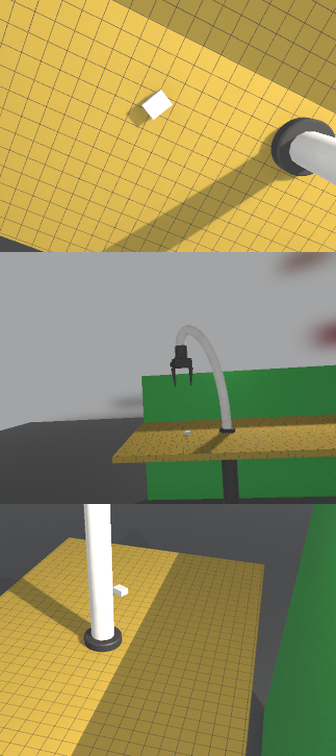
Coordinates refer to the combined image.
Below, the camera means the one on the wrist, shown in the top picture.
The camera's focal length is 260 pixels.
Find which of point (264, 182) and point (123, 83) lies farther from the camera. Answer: Point (264, 182)
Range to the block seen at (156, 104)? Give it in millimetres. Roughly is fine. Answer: Roughly 382 millimeters
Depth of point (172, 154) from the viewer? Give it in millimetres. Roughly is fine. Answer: Roughly 418 millimeters
